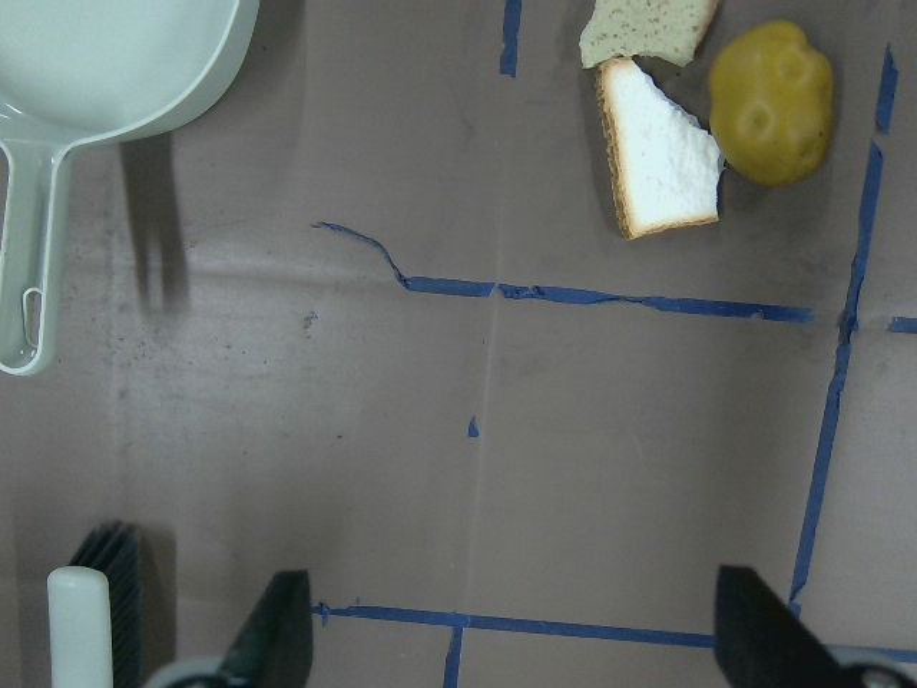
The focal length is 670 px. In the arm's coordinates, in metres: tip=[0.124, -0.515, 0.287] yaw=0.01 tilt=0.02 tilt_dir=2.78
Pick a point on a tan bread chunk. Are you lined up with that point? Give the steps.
Tan bread chunk: at (666, 29)
Where the gripper would land: (488, 384)
Offset right in the image ≈ 0.110 m
Offset up in the image ≈ 0.219 m
Image right, in the arm's axes = (cos(yaw), sin(yaw)) = (cos(0.01), sin(0.01)) = (1.000, 0.010)
Image up, in the arm's axes = (-sin(yaw), cos(yaw)) = (-0.010, 1.000)
Move = offset right × image right + offset up × image up = 0.110 × (1.000, 0.010) + 0.219 × (-0.010, 1.000) = (0.108, 0.220) m
Goal = tip + move = (0.124, -0.515) + (0.108, 0.220) = (0.232, -0.295) m
Distance to move = √(0.108² + 0.220²) = 0.245 m
Lined up (within 0.02 m)? 0.245 ≥ 0.02, so no
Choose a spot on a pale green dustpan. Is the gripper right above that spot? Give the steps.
Pale green dustpan: at (93, 70)
Where the gripper would land: (488, 384)
Offset right in the image ≈ -0.248 m
Offset up in the image ≈ 0.208 m
Image right, in the arm's axes = (cos(yaw), sin(yaw)) = (cos(0.01), sin(0.01)) = (1.000, 0.010)
Image up, in the arm's axes = (-sin(yaw), cos(yaw)) = (-0.010, 1.000)
Move = offset right × image right + offset up × image up = -0.248 × (1.000, 0.010) + 0.208 × (-0.010, 1.000) = (-0.250, 0.206) m
Goal = tip + move = (0.124, -0.515) + (-0.250, 0.206) = (-0.126, -0.309) m
Distance to move = √((-0.250)² + 0.206²) = 0.324 m
Lined up (within 0.02 m)? 0.324 ≥ 0.02, so no
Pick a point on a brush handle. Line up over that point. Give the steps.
Brush handle: at (78, 588)
Where the gripper would land: (488, 384)
Offset right in the image ≈ -0.262 m
Offset up in the image ≈ -0.117 m
Image right, in the arm's axes = (cos(yaw), sin(yaw)) = (cos(0.01), sin(0.01)) = (1.000, 0.010)
Image up, in the arm's axes = (-sin(yaw), cos(yaw)) = (-0.010, 1.000)
Move = offset right × image right + offset up × image up = -0.262 × (1.000, 0.010) + (-0.117) × (-0.010, 1.000) = (-0.261, -0.120) m
Goal = tip + move = (0.124, -0.515) + (-0.261, -0.120) = (-0.137, -0.635) m
Distance to move = √((-0.261)² + (-0.120)²) = 0.287 m
Lined up before the move (within 0.02 m)? 0.287 ≥ 0.02, so no
